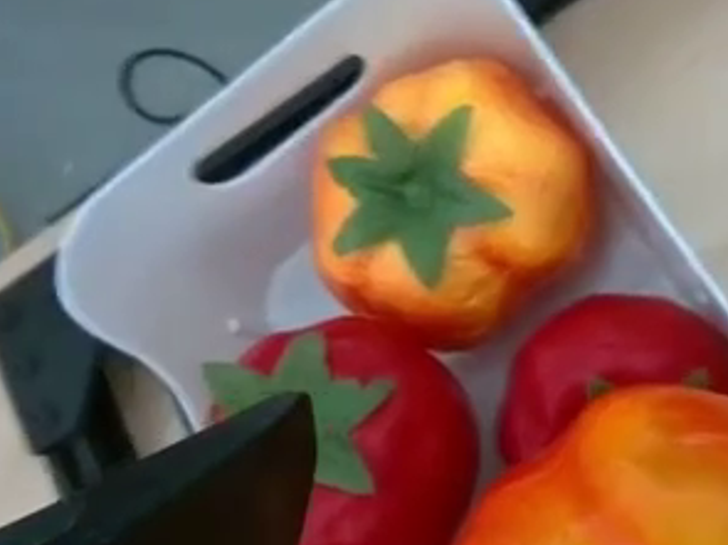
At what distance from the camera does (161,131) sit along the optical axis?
143.3 cm

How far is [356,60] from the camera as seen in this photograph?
0.22m

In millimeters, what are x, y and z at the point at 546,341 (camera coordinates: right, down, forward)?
(44, 16, 186)

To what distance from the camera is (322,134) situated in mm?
220

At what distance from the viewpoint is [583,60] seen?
0.26 meters

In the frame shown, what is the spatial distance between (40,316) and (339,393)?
0.15 m

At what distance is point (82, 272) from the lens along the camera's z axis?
9.03 inches

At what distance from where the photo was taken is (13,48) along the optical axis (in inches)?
63.83

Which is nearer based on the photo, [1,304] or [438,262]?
[438,262]

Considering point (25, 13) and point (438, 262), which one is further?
point (25, 13)

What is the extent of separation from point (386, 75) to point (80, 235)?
90 mm

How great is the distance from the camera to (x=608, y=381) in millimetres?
171

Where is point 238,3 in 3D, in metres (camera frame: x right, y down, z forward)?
(-0.197, -0.443, 1.401)

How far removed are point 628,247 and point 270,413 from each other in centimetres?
16.9

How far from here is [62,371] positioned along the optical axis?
29.6cm

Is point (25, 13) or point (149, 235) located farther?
point (25, 13)

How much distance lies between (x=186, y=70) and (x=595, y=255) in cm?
127.8

